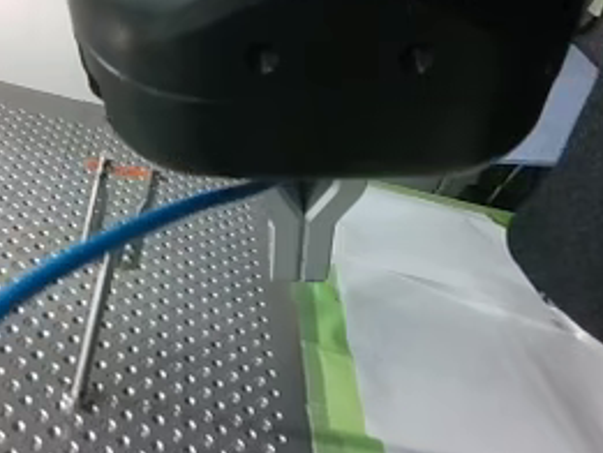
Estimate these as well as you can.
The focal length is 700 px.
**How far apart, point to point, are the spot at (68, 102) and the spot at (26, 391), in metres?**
Roughly 0.447 m.

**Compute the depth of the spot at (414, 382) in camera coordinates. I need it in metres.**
About 0.558 m from the camera.

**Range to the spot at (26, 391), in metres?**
0.411 m from the camera.

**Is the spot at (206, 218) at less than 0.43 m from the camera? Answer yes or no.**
no

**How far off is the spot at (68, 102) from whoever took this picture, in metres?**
Its depth is about 0.776 m.

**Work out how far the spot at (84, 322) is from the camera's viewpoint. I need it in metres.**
Looks like 0.479 m.

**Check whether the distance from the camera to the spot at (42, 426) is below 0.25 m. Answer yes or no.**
no

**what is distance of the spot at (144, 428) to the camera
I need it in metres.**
It's 0.421 m away.

